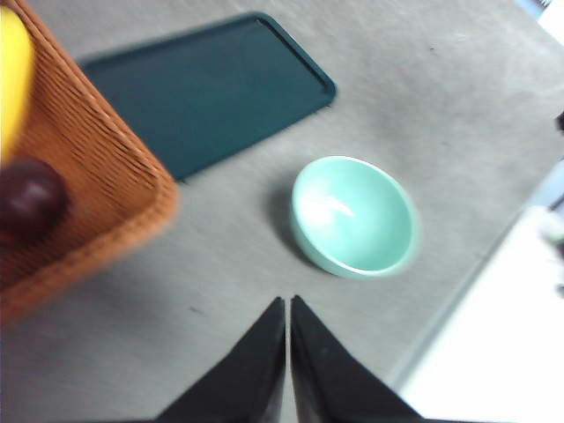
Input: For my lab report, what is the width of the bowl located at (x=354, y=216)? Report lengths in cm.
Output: Approx. 12.0 cm.
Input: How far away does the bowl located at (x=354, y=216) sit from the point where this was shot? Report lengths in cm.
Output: Approx. 42.8 cm.
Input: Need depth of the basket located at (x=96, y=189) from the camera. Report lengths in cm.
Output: Approx. 34.4 cm.
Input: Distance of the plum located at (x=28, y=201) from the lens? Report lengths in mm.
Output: Approx. 268 mm.
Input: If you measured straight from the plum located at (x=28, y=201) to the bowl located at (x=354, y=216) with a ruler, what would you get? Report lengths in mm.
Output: Approx. 292 mm.
